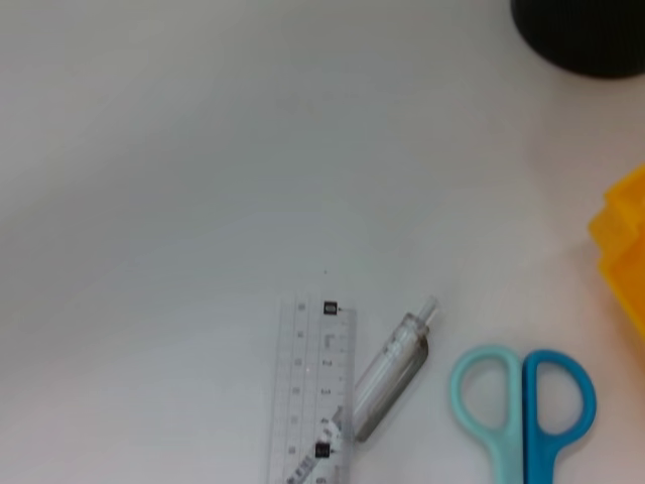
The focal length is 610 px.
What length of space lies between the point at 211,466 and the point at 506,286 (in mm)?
131

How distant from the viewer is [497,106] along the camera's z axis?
10.66 inches

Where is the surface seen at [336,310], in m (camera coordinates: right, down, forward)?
(0.003, 0.026, 0.241)

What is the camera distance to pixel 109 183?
0.264m

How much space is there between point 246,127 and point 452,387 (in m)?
0.140

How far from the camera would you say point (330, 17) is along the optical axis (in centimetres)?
29.0

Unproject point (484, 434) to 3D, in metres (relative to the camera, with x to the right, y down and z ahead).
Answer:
(0.056, 0.069, 0.222)

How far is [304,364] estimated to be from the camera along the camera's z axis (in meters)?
0.234

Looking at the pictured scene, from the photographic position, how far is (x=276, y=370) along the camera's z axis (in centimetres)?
23.4

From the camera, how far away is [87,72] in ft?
0.932

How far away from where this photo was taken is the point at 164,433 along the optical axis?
22.8 cm

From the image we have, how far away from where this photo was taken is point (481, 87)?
274 mm

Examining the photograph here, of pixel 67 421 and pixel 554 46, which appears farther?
pixel 554 46

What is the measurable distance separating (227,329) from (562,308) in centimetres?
13.1

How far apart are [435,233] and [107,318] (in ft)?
0.447

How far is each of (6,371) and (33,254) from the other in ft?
0.156

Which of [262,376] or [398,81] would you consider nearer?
[262,376]

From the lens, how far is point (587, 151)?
0.262m

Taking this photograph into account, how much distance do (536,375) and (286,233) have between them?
111mm

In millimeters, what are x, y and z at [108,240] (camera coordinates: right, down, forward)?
(-92, -1, 255)

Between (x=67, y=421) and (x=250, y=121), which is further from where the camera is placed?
(x=250, y=121)
